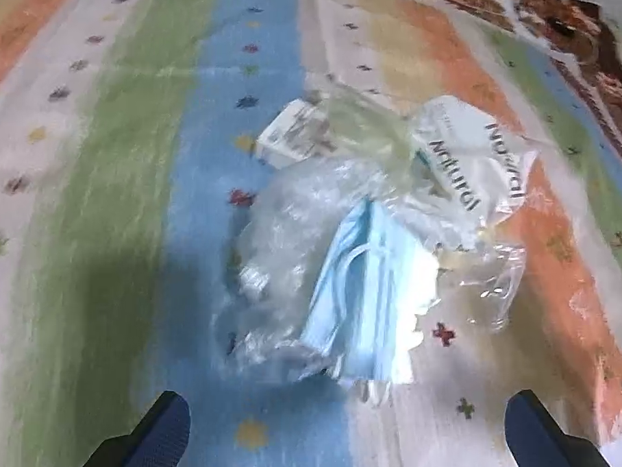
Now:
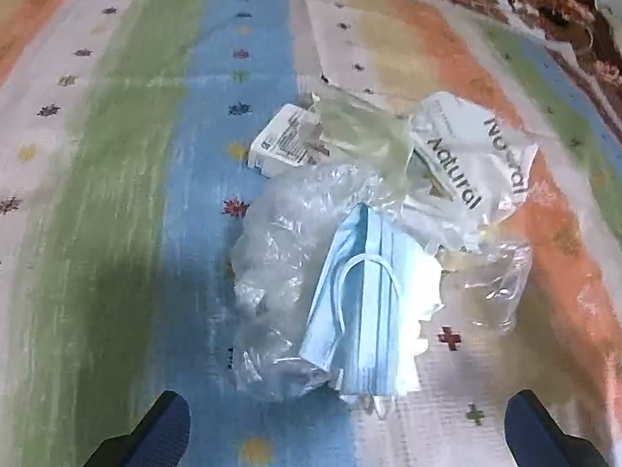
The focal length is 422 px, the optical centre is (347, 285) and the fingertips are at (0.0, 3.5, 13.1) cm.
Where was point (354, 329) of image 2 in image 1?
[354, 316]
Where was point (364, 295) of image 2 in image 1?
[366, 284]
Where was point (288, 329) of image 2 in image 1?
[289, 315]
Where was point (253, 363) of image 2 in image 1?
[255, 347]
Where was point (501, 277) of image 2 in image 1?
[496, 277]
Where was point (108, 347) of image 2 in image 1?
[111, 329]
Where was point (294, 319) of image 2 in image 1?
[297, 306]
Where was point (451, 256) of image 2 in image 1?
[448, 255]
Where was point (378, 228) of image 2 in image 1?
[381, 221]
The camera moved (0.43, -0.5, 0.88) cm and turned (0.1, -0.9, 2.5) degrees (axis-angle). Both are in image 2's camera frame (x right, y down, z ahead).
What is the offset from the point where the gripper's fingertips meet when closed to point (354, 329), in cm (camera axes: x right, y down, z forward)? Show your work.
Same point in image 1: (354, 316)
Lens distortion: small
Without the rotation = (354, 316) rotated by (-0.1, 0.9, -2.5) degrees = (362, 316)
Shift in y = 316 − 329 = -13 px
Pixels from centre = 316 − 285 = 31 px
Depth = (focal length × move down − pixels from centre × move ahead) / shift = (422 × (-0.5) − 31 × 0.88) / (-13) = (-211 − 27.28) / (-13) = -238.28 / (-13) = 18.3 cm
Right of the camera = (x − centre x) × depth / focal length = (354 − 347) × 18.3 / 422 = 0.3 cm
Down from the camera = (y − centre y) × depth / focal length = (329 − 285) × 18.3 / 422 = 1.9 cm
Offset = (right, down, depth) − fingertips = (0.3, 1.9, 18.3) − (0.0, 3.5, 13.1) = (0.3, -1.6, 5.2) cm
Would closing now pinch that exact spot? no
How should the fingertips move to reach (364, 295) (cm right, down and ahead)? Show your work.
Same point in image 1: (366, 284)
Lens distortion: small
Without the rotation = (366, 284) rotated by (-0.1, 0.9, -2.5) degrees = (373, 284)
Shift in y = 284 − 295 = -11 px
Pixels from centre = 284 − 285 = -1 px
Depth = (focal length × move down − pixels from centre × move ahead) / shift = (422 × (-0.5) − (-1) × 0.88) / (-11) = (-211 − (-0.88)) / (-11) = -210.12 / (-11) = 19.1 cm
Right of the camera = (x − centre x) × depth / focal length = (364 − 347) × 19.1 / 422 = 0.8 cm
Down from the camera = (y − centre y) × depth / focal length = (295 − 285) × 19.1 / 422 = 0.5 cm
Offset = (right, down, depth) − fingertips = (0.8, 0.5, 19.1) − (0.0, 3.5, 13.1) = (0.8, -3.0, 6.0) cm
Would closing now pinch that exact spot? no
